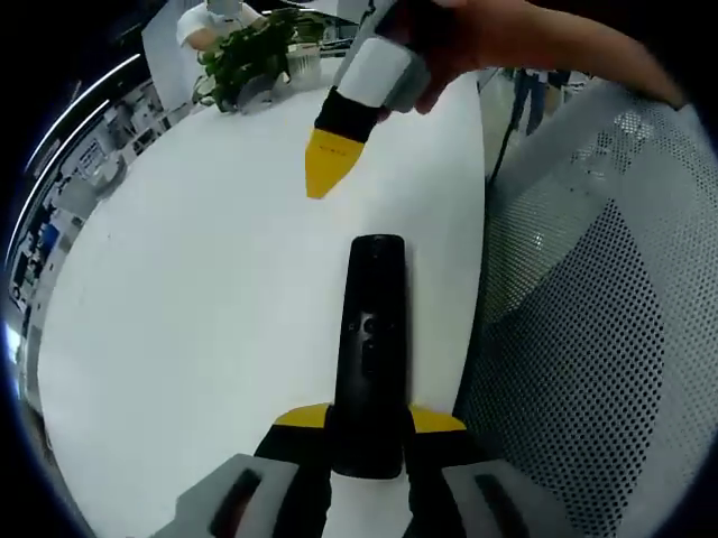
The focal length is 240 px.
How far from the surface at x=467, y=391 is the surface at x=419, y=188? About 179 mm.
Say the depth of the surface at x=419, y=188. About 209 mm.
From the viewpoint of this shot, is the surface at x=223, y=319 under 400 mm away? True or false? True.
